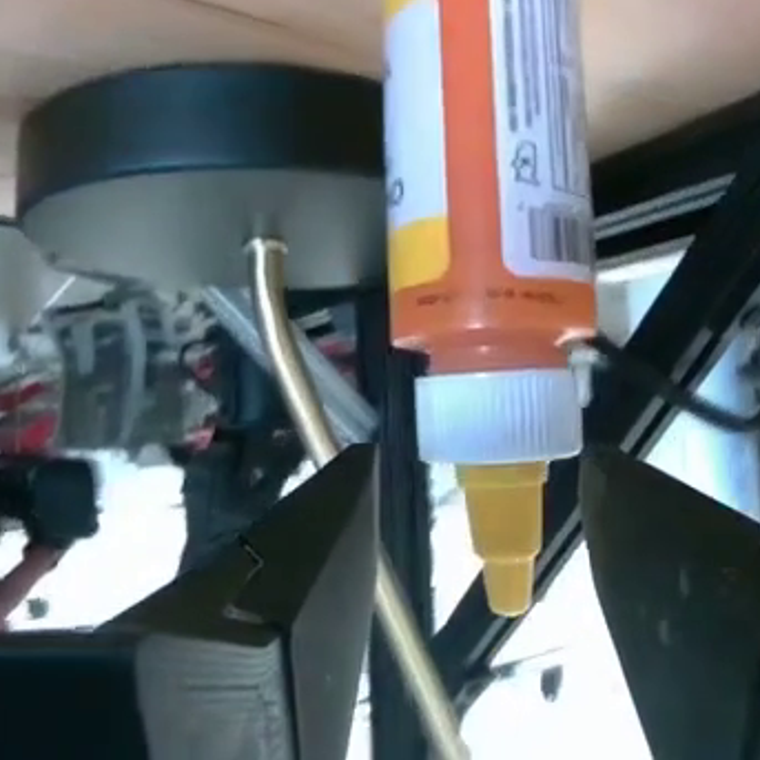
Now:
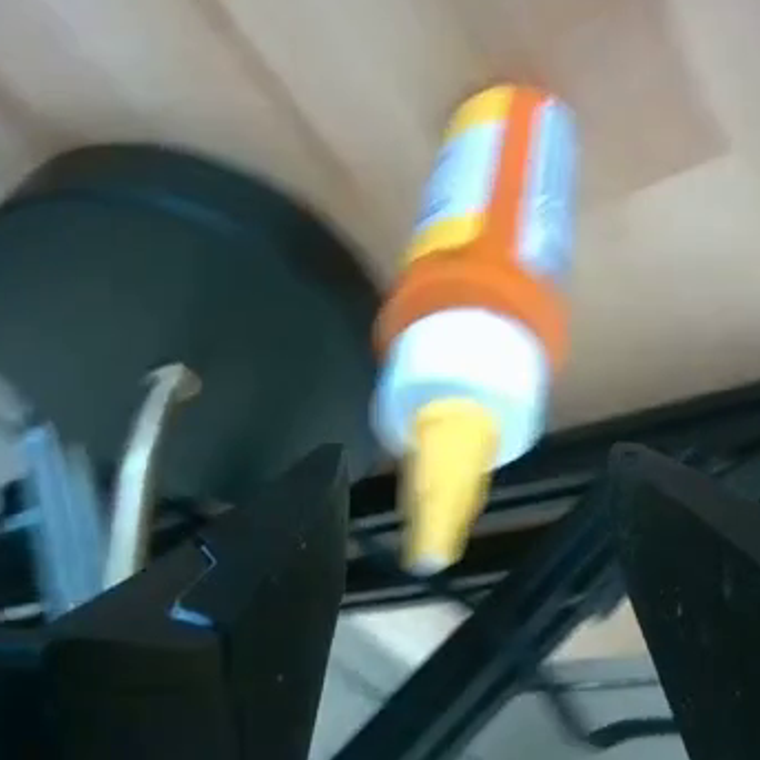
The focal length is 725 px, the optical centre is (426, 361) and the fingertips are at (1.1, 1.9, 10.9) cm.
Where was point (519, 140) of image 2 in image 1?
[468, 47]
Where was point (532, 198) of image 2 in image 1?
[502, 147]
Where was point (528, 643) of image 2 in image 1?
[676, 385]
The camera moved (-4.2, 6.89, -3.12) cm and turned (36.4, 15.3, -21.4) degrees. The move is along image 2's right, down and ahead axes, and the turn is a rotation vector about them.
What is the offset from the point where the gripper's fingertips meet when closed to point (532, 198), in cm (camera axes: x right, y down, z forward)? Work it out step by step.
In image 1: (502, 147)
Lens distortion: small
With the camera's turn undone = (502, 147) rotated by (-36.4, -15.3, 21.4) degrees = (289, 622)
Parallax in y = 622 - 198 = 424 px
Pixels from centre = 622 - 361 = 261 px
Depth = (focal length * move down - pixels from centre * move ahead) / parallax = (725 * 6.89 - 261 * (-3.12)) / 424 = (4995.25 - (-814.32)) / 424 = 5809.57 / 424 = 13.7 cm
Right of the camera = (x - centre x) * depth / focal length = (532 - 426) * 13.7 / 725 = 2.0 cm
Down from the camera = (y - centre y) * depth / focal length = (198 - 361) * 13.7 / 725 = -3.1 cm
From the fingertips = (right, down, depth) - fingertips = (2.0, -3.1, 13.7) - (1.1, 1.9, 10.9) = (0.9, -5.0, 2.8) cm
Between the fingers? no
